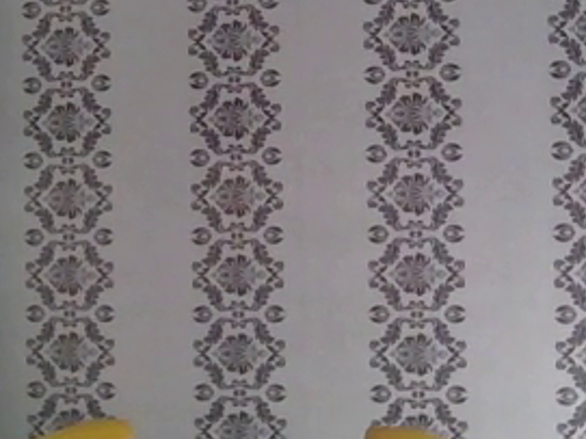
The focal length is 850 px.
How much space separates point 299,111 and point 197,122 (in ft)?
0.257

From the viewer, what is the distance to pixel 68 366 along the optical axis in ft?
2.170

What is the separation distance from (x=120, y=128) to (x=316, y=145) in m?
0.153

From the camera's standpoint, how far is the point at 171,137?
2.132 feet

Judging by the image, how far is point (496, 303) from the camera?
64.5 cm

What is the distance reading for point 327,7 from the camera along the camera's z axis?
2.093 ft

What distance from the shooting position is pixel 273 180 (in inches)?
25.51

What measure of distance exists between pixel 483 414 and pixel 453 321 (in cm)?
7.2

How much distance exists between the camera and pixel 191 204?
65.2cm

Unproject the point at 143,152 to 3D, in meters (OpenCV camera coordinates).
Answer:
(-0.116, -0.052, 0.651)

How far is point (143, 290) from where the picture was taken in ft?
2.154

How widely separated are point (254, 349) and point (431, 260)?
14.9cm

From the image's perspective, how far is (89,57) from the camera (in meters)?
0.650

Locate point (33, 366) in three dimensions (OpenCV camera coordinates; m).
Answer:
(-0.203, 0.114, 0.662)

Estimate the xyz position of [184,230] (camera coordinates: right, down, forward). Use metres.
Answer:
(-0.083, 0.008, 0.653)

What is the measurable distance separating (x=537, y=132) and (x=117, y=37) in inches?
12.80

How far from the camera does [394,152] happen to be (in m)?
0.642

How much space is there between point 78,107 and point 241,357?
230 mm
